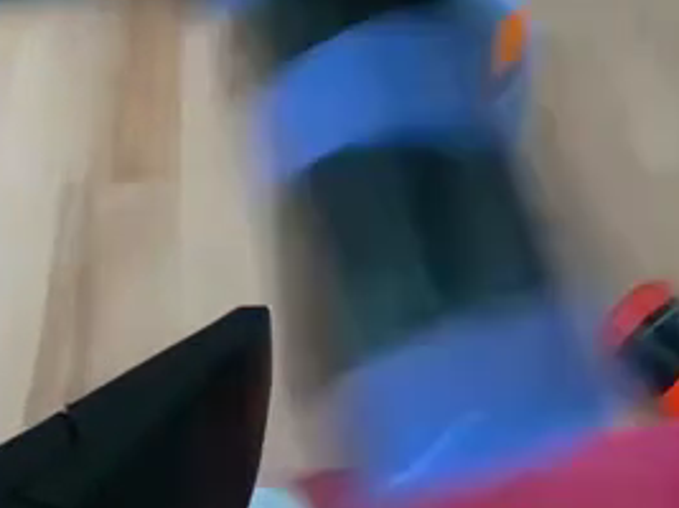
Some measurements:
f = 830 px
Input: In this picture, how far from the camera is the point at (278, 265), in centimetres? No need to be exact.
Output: approx. 37 cm
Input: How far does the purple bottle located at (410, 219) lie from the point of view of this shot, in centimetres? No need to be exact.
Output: approx. 8 cm
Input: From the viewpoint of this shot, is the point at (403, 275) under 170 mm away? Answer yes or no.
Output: yes
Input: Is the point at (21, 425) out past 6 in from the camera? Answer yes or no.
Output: yes
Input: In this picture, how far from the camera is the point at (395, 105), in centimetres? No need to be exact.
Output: approx. 9 cm
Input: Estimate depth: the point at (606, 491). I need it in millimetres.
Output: approx. 299 mm
